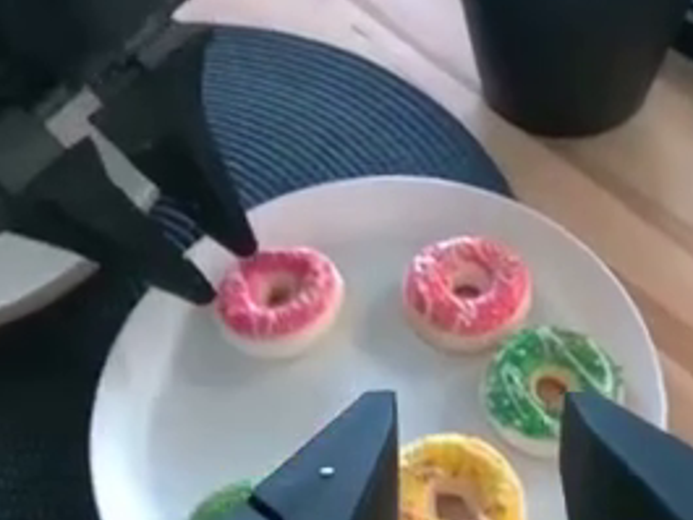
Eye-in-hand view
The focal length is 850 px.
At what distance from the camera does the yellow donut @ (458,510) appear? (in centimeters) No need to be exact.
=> 27 cm
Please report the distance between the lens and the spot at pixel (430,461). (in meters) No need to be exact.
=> 0.28 m
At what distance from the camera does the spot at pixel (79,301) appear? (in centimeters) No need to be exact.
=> 36 cm
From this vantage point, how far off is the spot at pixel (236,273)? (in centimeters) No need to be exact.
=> 33 cm
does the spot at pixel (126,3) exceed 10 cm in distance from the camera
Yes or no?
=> yes
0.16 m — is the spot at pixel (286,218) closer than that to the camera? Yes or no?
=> no
